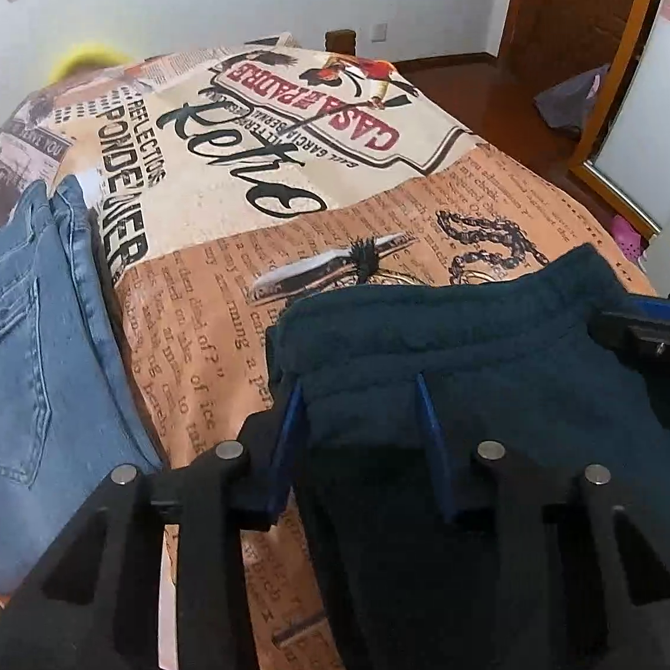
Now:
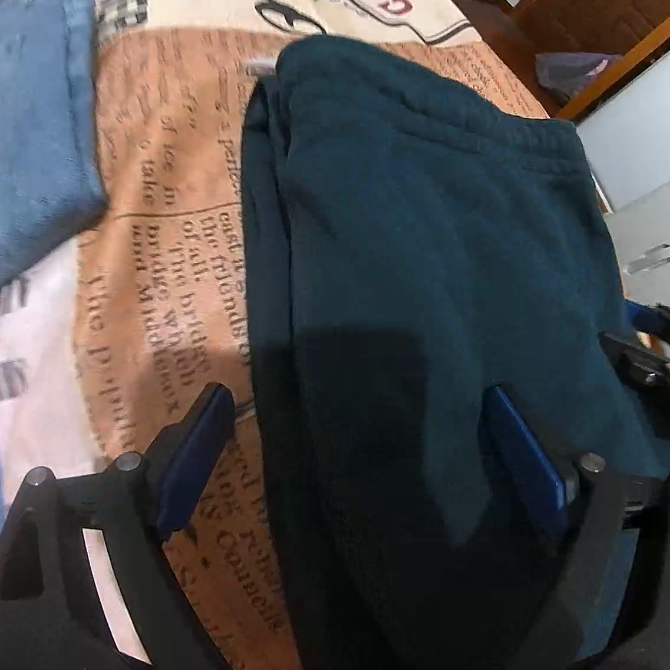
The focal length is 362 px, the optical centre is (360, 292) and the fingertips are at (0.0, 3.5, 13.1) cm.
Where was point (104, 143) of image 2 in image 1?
[147, 400]
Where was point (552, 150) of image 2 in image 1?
[575, 295]
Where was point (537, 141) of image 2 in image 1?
[556, 295]
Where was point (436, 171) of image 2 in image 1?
[451, 408]
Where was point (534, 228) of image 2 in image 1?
[570, 408]
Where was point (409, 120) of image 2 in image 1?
[416, 364]
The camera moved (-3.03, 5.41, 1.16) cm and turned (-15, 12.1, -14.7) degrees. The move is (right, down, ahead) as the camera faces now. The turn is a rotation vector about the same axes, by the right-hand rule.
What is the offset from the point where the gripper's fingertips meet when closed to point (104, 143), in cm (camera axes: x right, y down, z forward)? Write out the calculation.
Same point in image 1: (147, 400)
Lens distortion: too large to triangulate
Depth by eye: about 12.7 cm
Right of the camera: about -11.9 cm
Down from the camera: about -6.9 cm
Offset = (right, down, depth) - fingertips = (-11.9, -6.9, 12.7) - (0.0, 3.5, 13.1) = (-11.9, -10.4, -0.4) cm
Would closing now pinch that exact spot? no
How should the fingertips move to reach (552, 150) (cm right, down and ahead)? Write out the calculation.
Same point in image 1: (575, 295)
Lens distortion: too large to triangulate
Depth by eye: about 16.1 cm
Right of the camera: about 10.1 cm
Down from the camera: about -7.5 cm
Offset = (right, down, depth) - fingertips = (10.1, -7.5, 16.1) - (0.0, 3.5, 13.1) = (10.1, -11.0, 3.0) cm
Would closing now pinch that exact spot? no
